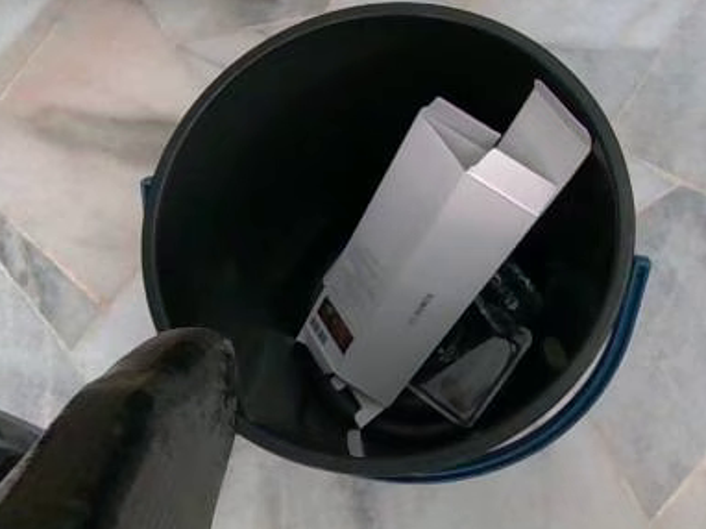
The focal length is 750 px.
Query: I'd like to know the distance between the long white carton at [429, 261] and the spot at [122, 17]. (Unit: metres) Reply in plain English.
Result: Best guess: 0.535 m.
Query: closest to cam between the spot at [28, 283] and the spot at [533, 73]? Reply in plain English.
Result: The spot at [533, 73].
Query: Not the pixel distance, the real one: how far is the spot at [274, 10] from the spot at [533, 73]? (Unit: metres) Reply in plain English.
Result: Just about 0.445 m.
